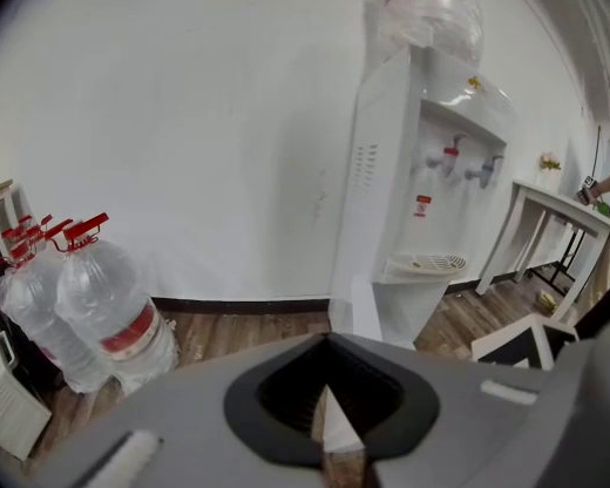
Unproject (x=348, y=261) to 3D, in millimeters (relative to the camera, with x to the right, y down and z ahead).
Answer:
(122, 47, 476)

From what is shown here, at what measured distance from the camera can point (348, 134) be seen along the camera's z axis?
44.7cm

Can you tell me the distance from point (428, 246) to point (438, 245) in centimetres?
2.7

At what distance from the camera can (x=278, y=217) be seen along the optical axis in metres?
0.543

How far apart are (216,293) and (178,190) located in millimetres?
402

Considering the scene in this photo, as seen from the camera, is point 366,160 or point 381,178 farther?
point 366,160

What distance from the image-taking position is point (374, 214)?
321 millimetres

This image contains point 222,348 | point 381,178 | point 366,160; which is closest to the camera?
point 381,178

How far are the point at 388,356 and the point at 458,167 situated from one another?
382 millimetres

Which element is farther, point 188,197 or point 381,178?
point 188,197

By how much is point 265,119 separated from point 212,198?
273mm

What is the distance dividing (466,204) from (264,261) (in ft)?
1.972

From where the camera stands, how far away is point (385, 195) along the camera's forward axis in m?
0.278

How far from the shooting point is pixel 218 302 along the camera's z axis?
2.164 feet

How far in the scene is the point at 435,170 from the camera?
0.264 m

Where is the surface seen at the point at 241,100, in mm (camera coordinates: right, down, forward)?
(-174, -379, 383)

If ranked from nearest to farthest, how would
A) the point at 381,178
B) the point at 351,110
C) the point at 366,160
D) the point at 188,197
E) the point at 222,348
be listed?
the point at 381,178 → the point at 366,160 → the point at 351,110 → the point at 188,197 → the point at 222,348

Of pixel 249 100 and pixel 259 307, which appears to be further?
pixel 259 307

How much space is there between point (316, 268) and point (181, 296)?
1.864ft

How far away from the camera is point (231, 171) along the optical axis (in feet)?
1.542

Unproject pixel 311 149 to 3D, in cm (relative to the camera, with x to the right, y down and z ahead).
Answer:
(1.5, -26.6, 46.2)

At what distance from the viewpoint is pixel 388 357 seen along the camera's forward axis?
2.58 inches

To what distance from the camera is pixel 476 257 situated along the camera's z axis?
746 millimetres
